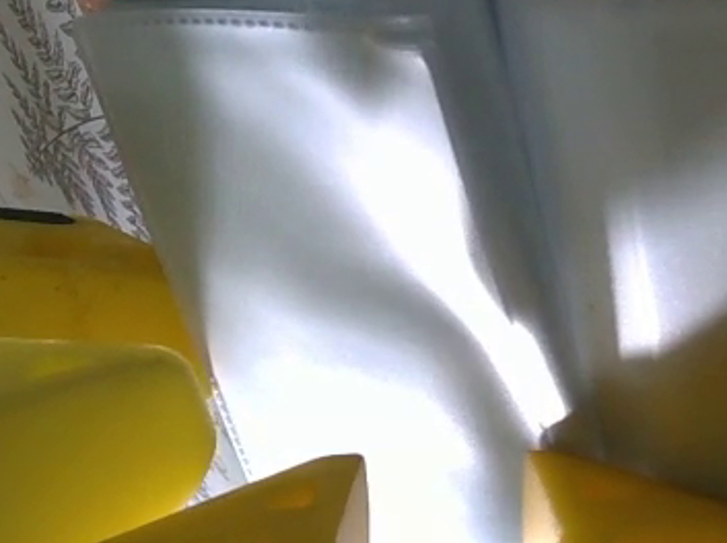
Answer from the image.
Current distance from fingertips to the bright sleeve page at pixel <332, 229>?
My estimate: 3.3 centimetres.
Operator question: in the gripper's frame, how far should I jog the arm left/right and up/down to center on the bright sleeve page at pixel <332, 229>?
Move the gripper 1.3 centimetres left and 2.8 centimetres up.
